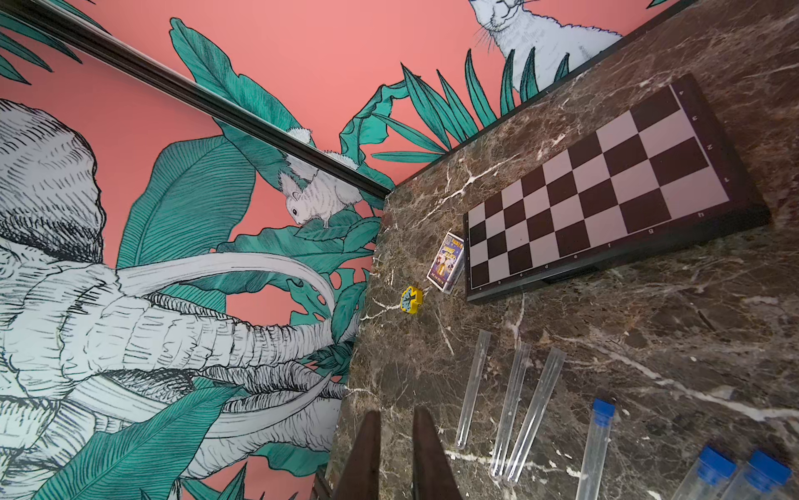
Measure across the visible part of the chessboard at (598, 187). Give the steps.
Real size ≈ 14.5 cm
Edges: (584, 136), (620, 264)
Size in pixels = √((620 - 584)² + (264 - 136)²) = 133 px
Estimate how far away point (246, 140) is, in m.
0.706
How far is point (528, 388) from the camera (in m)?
0.328
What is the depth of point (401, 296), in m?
0.612
